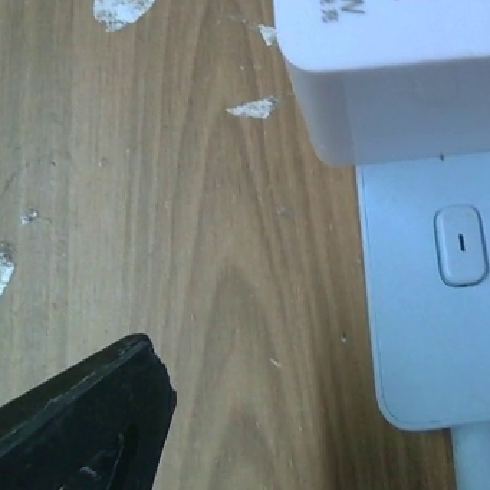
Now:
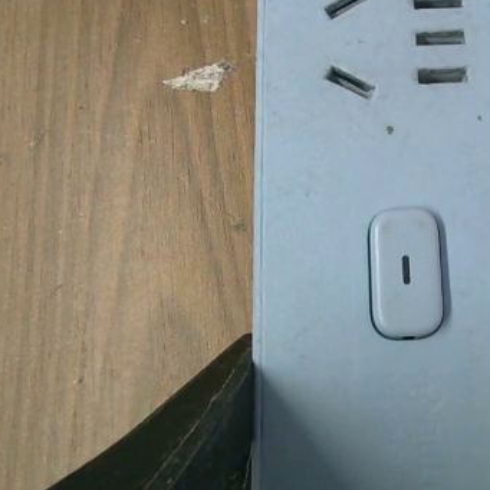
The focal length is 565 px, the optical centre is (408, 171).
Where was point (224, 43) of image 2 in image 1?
[272, 84]
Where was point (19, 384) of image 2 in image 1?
[120, 323]
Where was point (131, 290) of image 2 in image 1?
[204, 258]
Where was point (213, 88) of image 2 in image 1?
[264, 116]
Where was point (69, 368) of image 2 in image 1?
[158, 312]
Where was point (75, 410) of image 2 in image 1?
[162, 342]
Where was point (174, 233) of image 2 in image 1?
[236, 218]
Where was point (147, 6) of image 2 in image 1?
[215, 55]
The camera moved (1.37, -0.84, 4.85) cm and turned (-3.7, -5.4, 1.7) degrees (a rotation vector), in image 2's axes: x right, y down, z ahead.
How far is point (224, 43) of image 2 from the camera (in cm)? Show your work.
In image 1: (272, 84)
Lens distortion: small
Corrected for the turn = (272, 84) rotated by (3.7, 5.4, -1.7) degrees = (323, 51)
Shift in x = 323 - 224 = 99 px
Pixels from centre = 323 - 408 = -85 px
Depth = (focal length * move right - pixels from centre * move ahead) / shift = (565 * 1.37 - (-85) * 4.85) / 99 = (774.05 - (-412.25)) / 99 = 1186.3 / 99 = 12.0 cm
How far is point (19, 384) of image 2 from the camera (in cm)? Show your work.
In image 1: (120, 323)
Lens distortion: too large to triangulate
Estimated depth: about 10.5 cm
